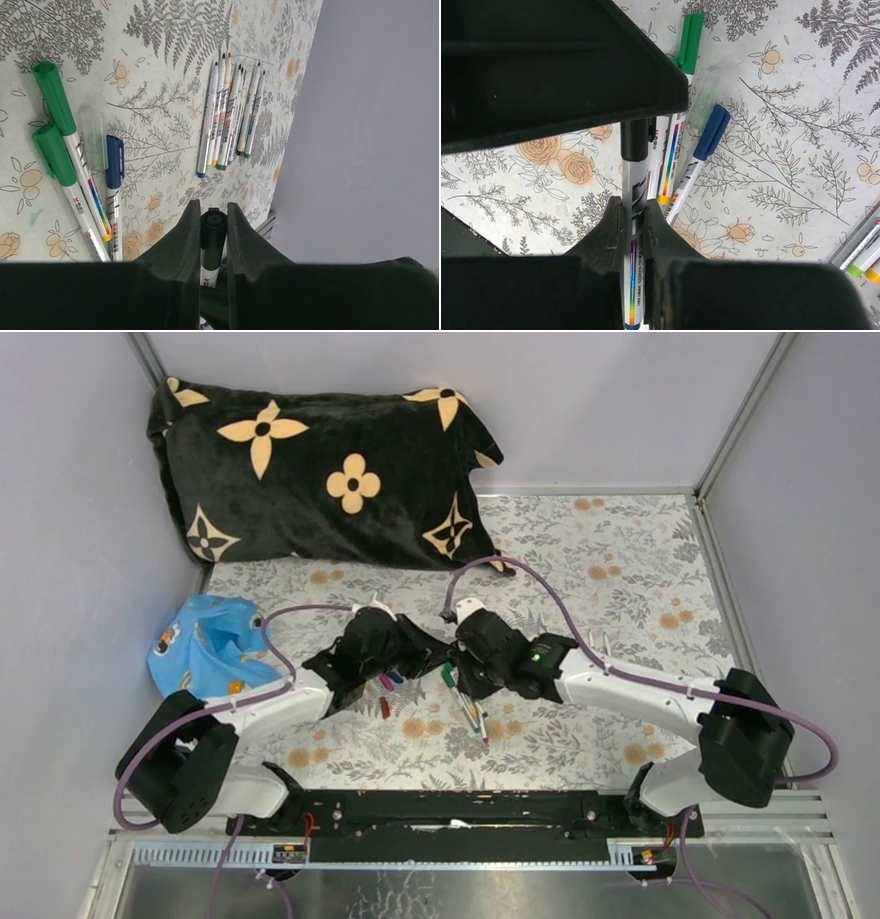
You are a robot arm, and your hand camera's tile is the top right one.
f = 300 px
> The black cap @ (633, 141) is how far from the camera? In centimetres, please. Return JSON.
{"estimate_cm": 11}
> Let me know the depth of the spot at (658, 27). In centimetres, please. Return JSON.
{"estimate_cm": 22}
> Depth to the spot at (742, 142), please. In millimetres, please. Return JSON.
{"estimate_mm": 228}
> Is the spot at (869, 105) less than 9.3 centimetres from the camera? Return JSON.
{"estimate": false}
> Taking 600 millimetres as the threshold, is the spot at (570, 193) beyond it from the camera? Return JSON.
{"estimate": false}
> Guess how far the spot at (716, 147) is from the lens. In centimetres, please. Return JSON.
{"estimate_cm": 22}
